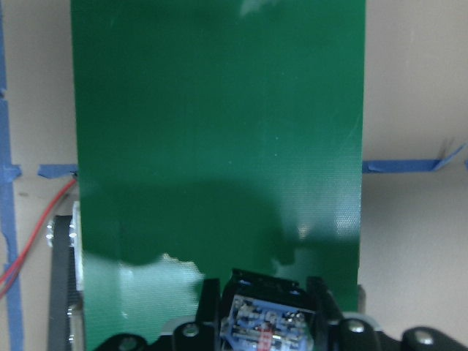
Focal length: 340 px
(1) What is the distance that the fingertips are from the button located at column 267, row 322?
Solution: 23 millimetres.
